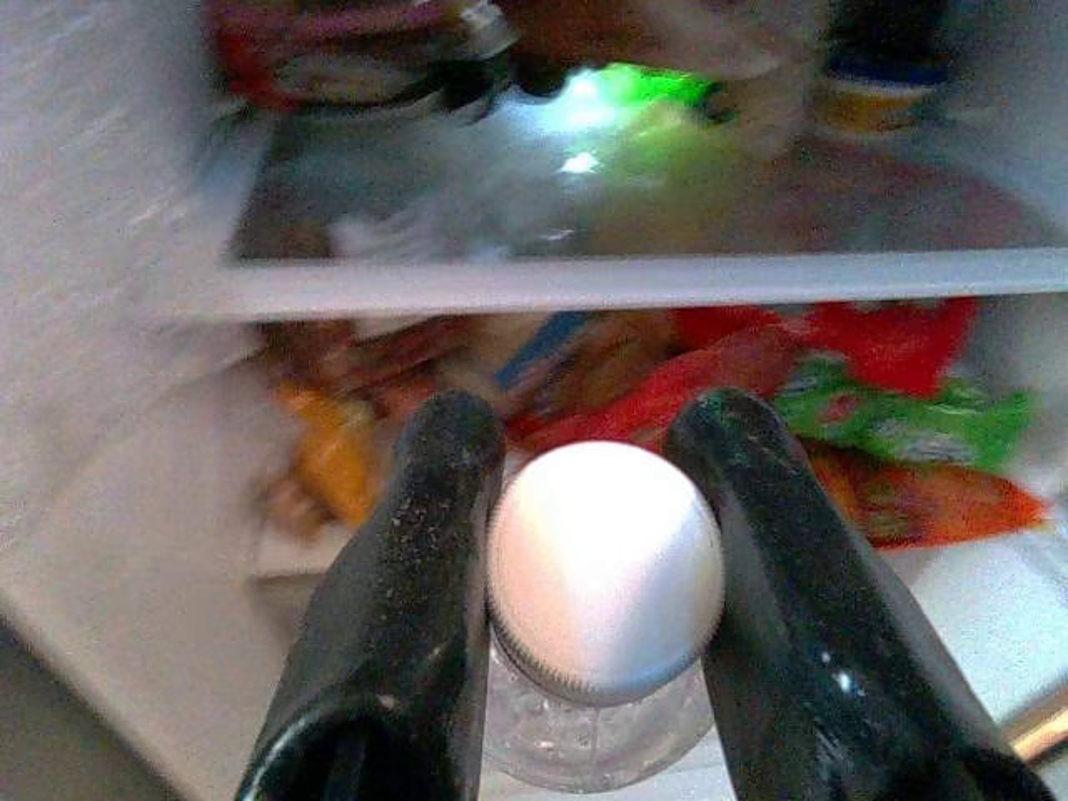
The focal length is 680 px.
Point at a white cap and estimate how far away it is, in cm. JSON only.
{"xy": [606, 559], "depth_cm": 7.2}
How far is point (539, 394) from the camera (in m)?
0.467
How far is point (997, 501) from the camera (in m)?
0.479
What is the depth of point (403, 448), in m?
0.081
